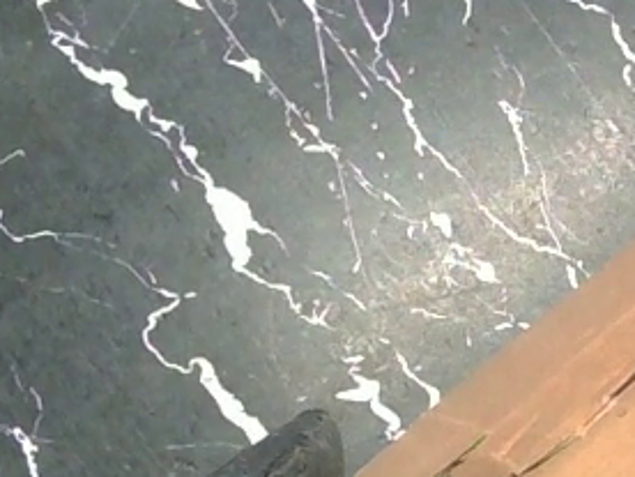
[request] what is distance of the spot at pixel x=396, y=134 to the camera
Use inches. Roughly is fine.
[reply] ~14 in.
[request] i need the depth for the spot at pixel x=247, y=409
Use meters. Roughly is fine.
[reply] ~0.33 m.
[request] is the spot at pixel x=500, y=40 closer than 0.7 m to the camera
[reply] Yep.
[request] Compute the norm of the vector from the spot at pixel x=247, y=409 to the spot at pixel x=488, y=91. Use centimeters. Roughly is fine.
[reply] ~13 cm.
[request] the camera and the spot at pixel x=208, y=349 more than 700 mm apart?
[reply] Nope.
